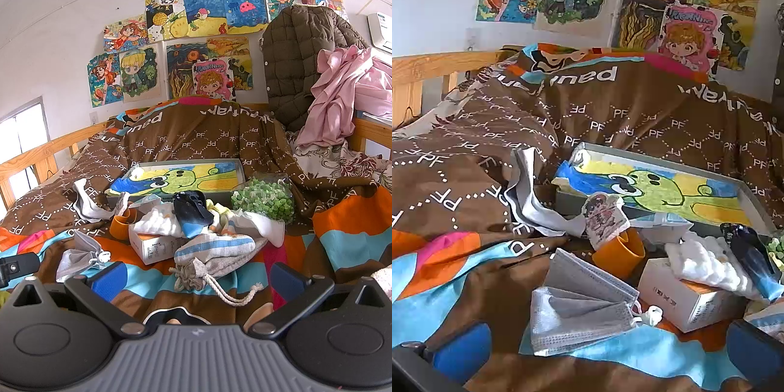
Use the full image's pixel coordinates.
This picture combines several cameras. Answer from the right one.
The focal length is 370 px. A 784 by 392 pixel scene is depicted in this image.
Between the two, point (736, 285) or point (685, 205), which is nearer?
point (736, 285)

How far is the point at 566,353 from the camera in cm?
27.0

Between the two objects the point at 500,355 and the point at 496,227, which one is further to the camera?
the point at 496,227

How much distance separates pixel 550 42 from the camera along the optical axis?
4.490ft

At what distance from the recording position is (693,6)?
1258 millimetres

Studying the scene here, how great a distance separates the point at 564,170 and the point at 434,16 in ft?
4.059

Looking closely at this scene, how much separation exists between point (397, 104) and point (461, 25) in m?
0.912

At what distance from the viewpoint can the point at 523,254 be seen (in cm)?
38.4

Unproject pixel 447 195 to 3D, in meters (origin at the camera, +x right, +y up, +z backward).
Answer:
(-0.161, 0.003, -0.400)

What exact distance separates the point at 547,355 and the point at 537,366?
0.012 metres

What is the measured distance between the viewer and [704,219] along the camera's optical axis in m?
0.616

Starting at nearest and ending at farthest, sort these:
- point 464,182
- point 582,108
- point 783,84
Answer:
point 464,182 < point 582,108 < point 783,84

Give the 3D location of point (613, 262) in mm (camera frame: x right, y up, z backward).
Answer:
(28, -73, -398)

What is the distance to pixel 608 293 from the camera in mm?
304

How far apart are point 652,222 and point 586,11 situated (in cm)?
115.8

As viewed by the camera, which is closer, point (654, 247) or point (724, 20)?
point (654, 247)

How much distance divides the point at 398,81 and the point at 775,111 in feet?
3.543

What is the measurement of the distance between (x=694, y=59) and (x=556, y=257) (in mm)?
1240

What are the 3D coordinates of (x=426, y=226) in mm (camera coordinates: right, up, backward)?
(-168, -28, -353)

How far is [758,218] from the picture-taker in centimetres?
61.5

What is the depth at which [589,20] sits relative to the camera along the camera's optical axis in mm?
1325

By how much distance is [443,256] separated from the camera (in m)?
0.323

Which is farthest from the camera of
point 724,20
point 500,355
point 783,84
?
point 724,20
